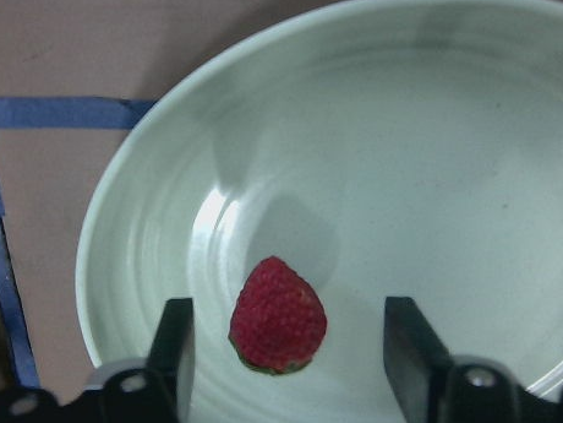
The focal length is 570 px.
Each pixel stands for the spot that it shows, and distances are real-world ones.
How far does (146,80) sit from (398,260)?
0.098 meters

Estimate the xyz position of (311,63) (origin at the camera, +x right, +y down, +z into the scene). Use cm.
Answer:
(0.8, -3.8, 14.7)

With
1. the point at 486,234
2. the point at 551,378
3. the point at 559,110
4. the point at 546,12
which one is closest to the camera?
the point at 546,12

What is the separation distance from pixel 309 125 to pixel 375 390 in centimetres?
11.1

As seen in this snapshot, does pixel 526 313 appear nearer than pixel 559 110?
No

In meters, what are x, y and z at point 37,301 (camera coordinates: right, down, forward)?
(-0.090, 0.033, 0.208)

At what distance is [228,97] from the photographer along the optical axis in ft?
0.489

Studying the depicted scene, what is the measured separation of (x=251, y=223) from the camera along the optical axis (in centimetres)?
18.2

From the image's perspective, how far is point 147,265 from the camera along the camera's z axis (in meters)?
0.181

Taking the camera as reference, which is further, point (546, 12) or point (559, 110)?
point (559, 110)

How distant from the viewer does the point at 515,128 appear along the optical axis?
165 millimetres

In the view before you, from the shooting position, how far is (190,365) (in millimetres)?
133

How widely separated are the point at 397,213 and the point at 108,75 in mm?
97

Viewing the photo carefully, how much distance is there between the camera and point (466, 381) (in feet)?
0.359

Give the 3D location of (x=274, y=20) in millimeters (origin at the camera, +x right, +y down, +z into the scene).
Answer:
(-2, -52, 155)

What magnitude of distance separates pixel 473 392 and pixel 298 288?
7.6 cm

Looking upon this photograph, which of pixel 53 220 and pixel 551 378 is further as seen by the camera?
pixel 551 378

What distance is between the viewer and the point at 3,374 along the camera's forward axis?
0.745ft

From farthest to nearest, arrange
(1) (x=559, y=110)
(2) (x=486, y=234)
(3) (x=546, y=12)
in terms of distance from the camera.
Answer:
(2) (x=486, y=234) > (1) (x=559, y=110) > (3) (x=546, y=12)

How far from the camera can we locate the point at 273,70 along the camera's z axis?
0.146 meters

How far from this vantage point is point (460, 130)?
16.6 centimetres

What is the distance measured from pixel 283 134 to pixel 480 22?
0.058 meters

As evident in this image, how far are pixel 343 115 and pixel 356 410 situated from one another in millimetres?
121
